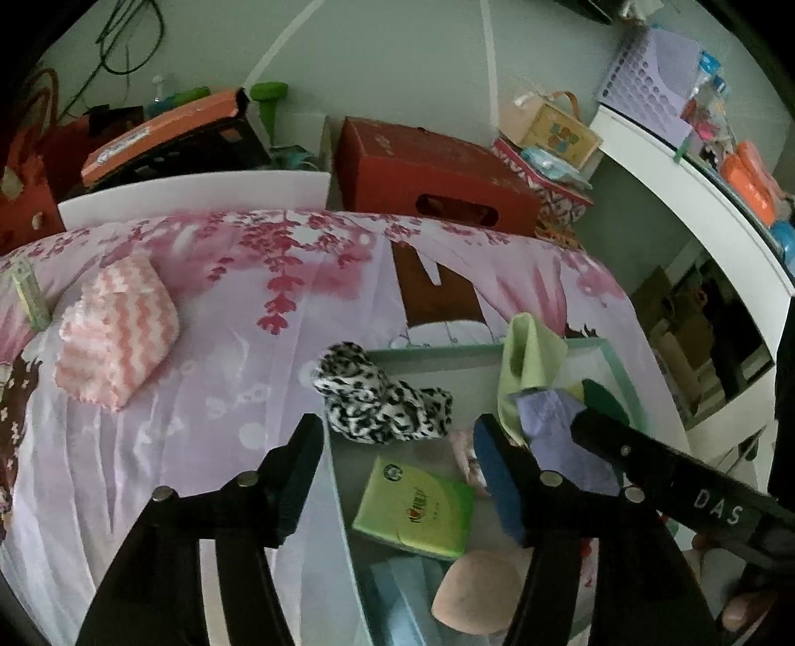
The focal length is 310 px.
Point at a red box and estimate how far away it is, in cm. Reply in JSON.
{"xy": [433, 174], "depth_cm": 39.1}
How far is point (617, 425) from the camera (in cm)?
11.2
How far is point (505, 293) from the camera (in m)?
0.313
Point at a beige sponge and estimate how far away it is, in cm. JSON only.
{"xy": [477, 594], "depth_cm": 11.0}
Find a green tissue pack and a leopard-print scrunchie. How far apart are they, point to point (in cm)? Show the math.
Green tissue pack: at (415, 505), depth ≈ 14.7 cm
Leopard-print scrunchie: at (383, 403), depth ≈ 14.9 cm
Offset in the image plane ≈ 5.9 cm
Depth offset = 14.9 - 14.7 = 0.2 cm
Total distance = sqrt(offset in the image plane^2 + depth offset^2) = sqrt(5.9^2 + 0.2^2) = 5.9 cm
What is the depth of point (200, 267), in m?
0.231
